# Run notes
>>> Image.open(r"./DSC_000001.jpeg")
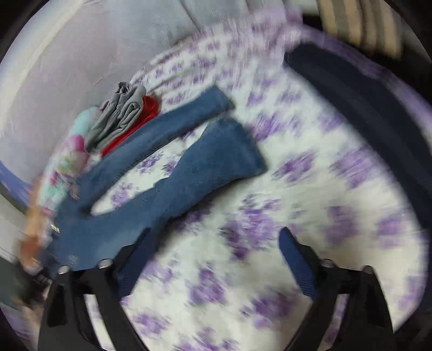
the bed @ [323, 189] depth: 6.4 in
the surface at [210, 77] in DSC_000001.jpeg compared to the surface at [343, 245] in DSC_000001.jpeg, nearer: the surface at [343, 245] in DSC_000001.jpeg
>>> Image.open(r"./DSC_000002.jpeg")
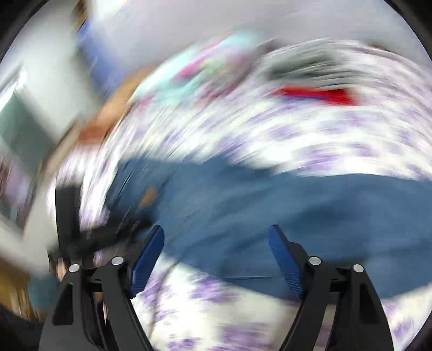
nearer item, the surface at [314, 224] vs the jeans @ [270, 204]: the surface at [314, 224]
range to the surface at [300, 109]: 12.1 in
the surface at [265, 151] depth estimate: 10.8 in
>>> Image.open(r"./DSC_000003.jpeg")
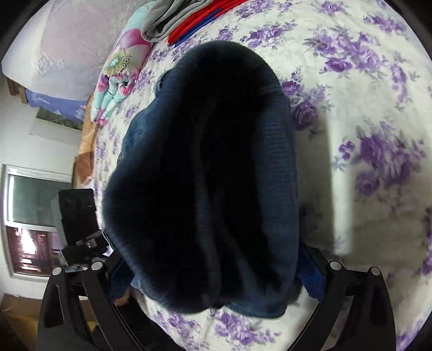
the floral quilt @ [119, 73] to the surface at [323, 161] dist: 18.5 in
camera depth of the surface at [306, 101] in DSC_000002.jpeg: 12.5 in
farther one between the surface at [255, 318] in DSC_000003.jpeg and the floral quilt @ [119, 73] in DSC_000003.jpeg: the floral quilt @ [119, 73] in DSC_000003.jpeg
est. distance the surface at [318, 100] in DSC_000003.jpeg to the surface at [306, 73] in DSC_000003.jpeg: 1.1 in
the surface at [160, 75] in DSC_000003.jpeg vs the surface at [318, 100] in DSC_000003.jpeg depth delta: 7.5 in
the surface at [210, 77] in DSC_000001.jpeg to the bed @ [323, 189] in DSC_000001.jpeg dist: 17.0 in
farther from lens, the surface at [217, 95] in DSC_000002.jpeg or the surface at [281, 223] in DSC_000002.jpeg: the surface at [217, 95] in DSC_000002.jpeg
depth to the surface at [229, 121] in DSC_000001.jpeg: 8.6 in
